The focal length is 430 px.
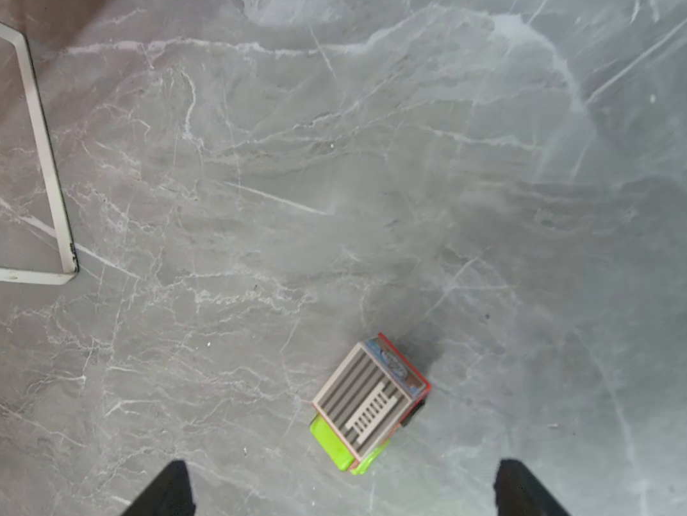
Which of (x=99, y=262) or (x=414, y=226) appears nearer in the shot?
(x=414, y=226)

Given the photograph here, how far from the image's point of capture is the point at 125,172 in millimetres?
270

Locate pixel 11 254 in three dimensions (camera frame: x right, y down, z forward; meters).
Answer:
(-0.243, -0.003, 0.315)

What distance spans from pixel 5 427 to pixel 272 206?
246 mm

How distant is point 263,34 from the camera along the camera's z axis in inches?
9.14

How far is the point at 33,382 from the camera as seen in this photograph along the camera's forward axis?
0.290m

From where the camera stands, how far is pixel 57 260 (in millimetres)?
291

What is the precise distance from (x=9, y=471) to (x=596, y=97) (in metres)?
0.391

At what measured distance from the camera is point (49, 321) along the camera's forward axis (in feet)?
0.947

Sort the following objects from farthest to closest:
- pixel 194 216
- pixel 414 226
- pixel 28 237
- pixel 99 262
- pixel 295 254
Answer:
pixel 28 237, pixel 99 262, pixel 194 216, pixel 295 254, pixel 414 226

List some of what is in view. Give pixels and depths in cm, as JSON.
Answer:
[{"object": "table", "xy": [675, 196], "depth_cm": 14.8}, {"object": "striped truck", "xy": [367, 402], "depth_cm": 15.2}]

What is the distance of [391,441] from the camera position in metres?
0.184

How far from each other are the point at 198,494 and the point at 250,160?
0.162 metres

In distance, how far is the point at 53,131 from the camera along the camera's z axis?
30.8 cm

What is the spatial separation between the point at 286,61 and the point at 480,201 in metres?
0.124

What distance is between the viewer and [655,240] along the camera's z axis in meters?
0.149

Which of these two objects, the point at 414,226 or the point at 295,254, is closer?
the point at 414,226

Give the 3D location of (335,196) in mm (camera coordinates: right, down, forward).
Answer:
(-4, -28, 205)
